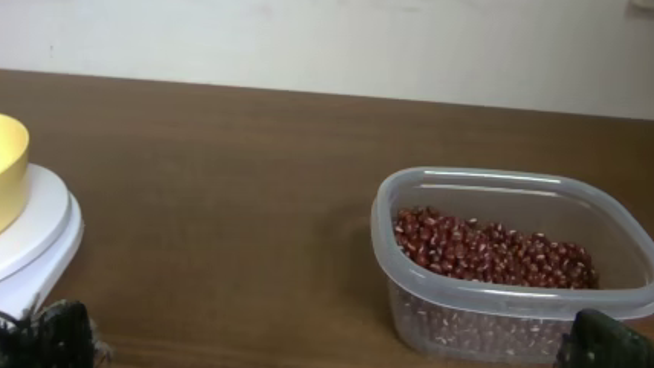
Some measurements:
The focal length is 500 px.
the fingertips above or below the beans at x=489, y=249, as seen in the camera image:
below
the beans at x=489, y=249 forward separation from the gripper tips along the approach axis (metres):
0.192
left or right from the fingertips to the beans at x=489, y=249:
right
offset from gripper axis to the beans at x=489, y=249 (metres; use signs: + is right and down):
0.099, 0.120
